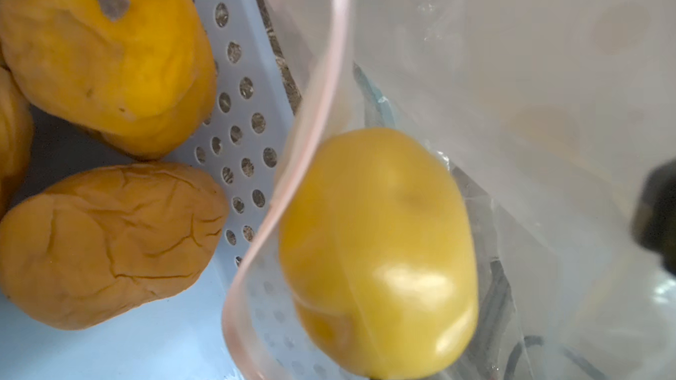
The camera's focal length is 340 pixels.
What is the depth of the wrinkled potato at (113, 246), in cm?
11.5
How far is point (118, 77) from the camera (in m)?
0.095
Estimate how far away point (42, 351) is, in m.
0.135
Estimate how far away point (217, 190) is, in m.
0.156
